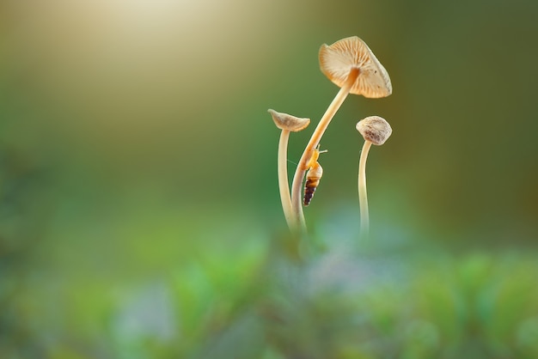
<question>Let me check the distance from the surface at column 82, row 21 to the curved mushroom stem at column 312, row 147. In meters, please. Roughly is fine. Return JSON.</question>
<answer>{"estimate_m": 0.06}</answer>
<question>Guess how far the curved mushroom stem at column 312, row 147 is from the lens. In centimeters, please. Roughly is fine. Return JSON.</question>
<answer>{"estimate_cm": 18}</answer>
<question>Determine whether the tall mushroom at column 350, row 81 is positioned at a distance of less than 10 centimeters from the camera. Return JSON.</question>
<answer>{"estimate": false}</answer>
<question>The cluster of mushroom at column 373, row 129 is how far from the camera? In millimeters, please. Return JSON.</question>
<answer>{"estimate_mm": 180}</answer>
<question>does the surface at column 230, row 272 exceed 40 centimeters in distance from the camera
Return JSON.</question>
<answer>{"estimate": false}</answer>
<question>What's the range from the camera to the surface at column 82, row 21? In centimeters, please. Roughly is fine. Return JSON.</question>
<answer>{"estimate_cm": 18}</answer>
